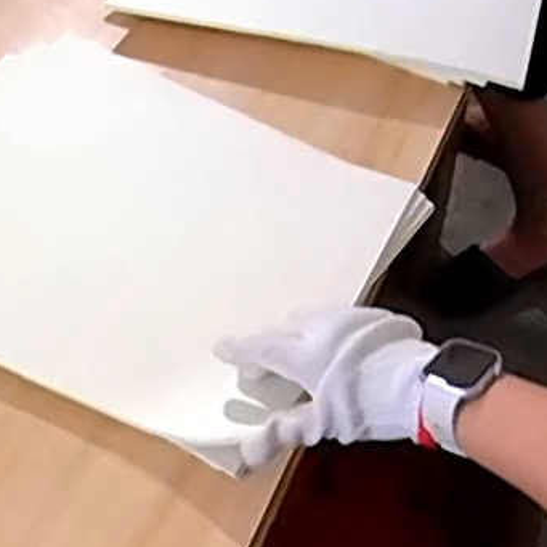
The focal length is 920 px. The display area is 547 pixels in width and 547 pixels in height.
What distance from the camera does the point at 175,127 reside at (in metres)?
0.801

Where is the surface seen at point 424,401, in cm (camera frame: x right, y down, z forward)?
(8.5, 7.1, 52.4)

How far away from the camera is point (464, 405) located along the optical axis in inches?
20.51

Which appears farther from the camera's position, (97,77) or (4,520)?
(97,77)

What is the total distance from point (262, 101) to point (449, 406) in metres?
0.448

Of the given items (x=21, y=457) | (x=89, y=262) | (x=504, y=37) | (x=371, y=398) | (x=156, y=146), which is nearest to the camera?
(x=371, y=398)

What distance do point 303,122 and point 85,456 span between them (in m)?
0.405

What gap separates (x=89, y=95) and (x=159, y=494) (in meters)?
0.394

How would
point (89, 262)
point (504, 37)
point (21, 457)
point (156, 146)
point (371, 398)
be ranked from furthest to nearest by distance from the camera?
point (504, 37) → point (156, 146) → point (89, 262) → point (21, 457) → point (371, 398)

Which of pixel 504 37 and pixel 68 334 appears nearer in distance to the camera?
pixel 68 334

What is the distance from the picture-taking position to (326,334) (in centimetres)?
58.3

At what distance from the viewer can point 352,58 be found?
2.949 feet

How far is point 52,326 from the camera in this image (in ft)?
2.229

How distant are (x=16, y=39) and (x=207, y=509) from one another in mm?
606

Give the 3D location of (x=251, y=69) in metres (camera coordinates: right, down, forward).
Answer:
(-0.023, -0.207, 0.918)

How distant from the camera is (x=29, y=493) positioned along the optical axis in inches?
23.65

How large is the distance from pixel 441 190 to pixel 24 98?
45.40 inches

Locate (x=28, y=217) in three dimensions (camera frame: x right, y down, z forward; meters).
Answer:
(-0.196, -0.045, 0.730)

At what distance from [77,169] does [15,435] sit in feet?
0.794

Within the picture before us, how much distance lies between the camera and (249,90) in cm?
88.4

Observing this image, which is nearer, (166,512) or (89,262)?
(166,512)

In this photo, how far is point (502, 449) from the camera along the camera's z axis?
50.1 centimetres

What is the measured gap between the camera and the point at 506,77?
2.780 feet
